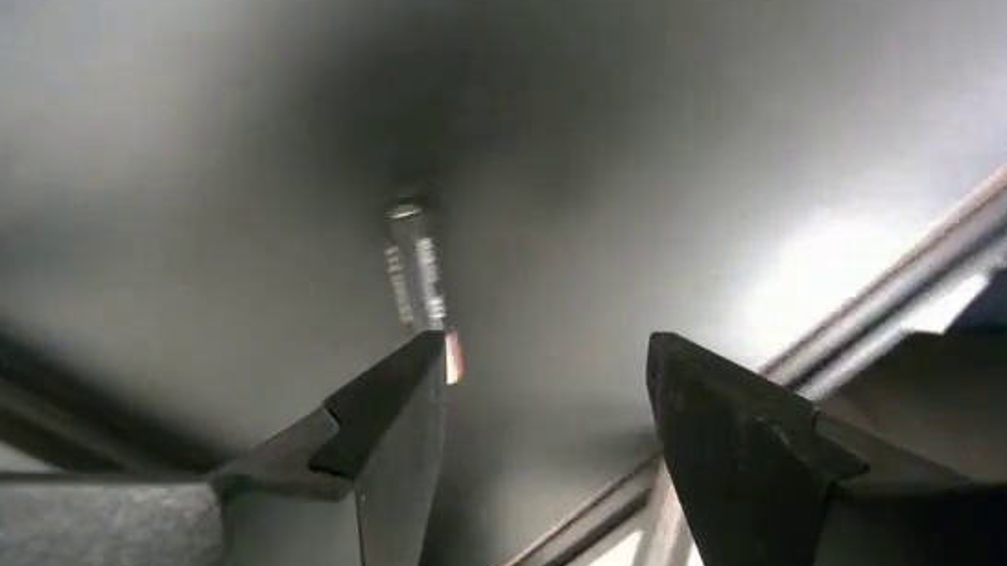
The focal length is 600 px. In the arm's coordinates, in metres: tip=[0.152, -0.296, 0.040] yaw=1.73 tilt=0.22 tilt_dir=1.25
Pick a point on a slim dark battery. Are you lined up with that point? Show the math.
Slim dark battery: at (417, 284)
Going straight down, the gripper lands at: (494, 243)
Gap right in the picture ~ -0.020 m
Gap up in the picture ~ -0.010 m
Picture right, in the arm's axes = (cos(yaw), sin(yaw)) = (cos(1.73), sin(1.73)) = (-0.159, 0.987)
Picture up, in the arm's axes = (-sin(yaw), cos(yaw)) = (-0.987, -0.159)
Move = gap right * picture right + gap up * picture up = -0.020 * (-0.159, 0.987) + (-0.010) * (-0.987, -0.159) = (0.013, -0.018) m
Target = tip + move = (0.152, -0.296) + (0.013, -0.018) = (0.165, -0.314) m
Distance to move = sqrt(0.013**2 + (-0.018)**2) = 0.022 m
Lined up (within 0.02 m)? 0.022 >= 0.02, so no
